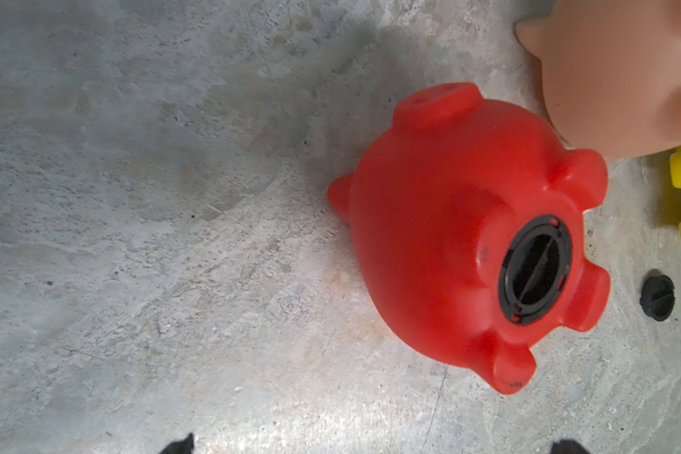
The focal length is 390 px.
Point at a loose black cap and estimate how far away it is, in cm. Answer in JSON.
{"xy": [657, 295], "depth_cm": 33.6}
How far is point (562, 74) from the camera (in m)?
0.234
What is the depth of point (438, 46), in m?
0.244
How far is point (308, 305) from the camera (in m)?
0.213
